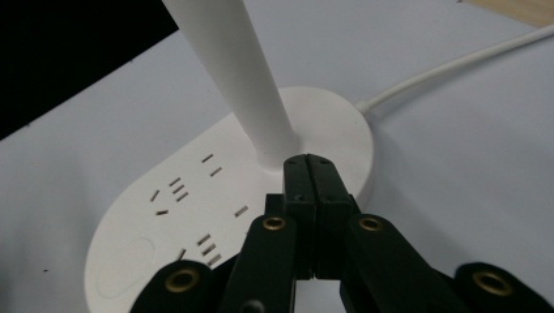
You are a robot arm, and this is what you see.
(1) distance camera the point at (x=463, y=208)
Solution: 15.0 centimeters
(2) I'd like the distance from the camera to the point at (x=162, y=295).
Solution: 5.1 centimeters
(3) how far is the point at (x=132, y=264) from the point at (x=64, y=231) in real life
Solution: 10.9 centimeters
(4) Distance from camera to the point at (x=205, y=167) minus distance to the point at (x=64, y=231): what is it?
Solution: -4.5 centimeters
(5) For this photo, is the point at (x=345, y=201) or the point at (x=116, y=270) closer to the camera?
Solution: The point at (x=345, y=201)
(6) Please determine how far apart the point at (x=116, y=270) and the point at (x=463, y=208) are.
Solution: 18.9 centimeters
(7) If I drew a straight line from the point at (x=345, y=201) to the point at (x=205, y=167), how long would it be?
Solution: 11.6 centimeters
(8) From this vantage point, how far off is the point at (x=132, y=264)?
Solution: 15.2 centimeters
